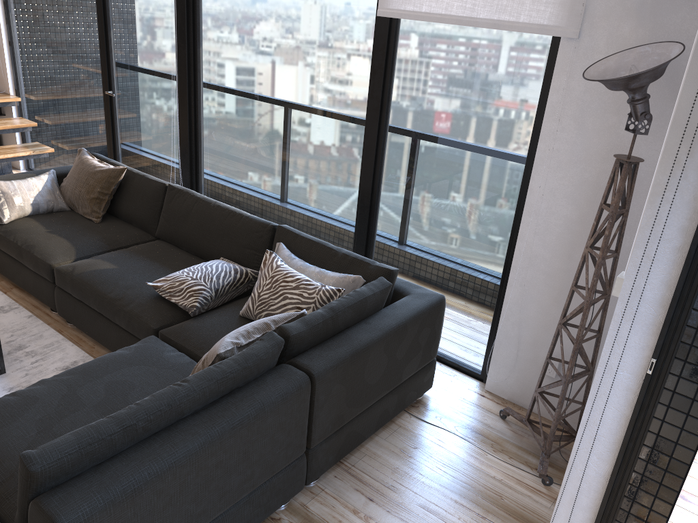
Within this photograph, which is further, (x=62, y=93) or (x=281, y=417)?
(x=62, y=93)

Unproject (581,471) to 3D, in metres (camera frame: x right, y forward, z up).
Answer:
(0.74, 1.92, -0.64)

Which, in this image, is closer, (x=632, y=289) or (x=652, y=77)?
(x=632, y=289)

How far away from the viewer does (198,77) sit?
4.13m

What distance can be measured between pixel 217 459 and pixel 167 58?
10.8 ft

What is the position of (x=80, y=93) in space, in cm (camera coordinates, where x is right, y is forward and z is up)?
(-228, 512, 150)

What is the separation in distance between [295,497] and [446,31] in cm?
225

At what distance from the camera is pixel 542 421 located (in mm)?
3055

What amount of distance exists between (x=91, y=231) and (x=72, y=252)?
0.33 metres

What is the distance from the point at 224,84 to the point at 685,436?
3377mm

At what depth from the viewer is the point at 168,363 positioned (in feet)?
8.49

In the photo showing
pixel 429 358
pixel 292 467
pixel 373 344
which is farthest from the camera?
pixel 429 358

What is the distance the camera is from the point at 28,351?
3.21 m

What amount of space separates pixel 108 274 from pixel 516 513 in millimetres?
2371

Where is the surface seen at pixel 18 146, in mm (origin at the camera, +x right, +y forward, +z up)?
(-3008, 5505, 1137)

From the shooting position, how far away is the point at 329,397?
7.76ft

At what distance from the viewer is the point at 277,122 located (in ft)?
12.5

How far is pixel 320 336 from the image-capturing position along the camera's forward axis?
2.43m

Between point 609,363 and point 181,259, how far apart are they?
254 centimetres

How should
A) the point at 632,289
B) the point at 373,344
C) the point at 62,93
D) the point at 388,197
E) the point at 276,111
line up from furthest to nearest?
the point at 62,93
the point at 276,111
the point at 388,197
the point at 373,344
the point at 632,289

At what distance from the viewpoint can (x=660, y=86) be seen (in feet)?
7.74

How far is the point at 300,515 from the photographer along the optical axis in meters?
2.37

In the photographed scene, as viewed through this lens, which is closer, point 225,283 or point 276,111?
point 225,283
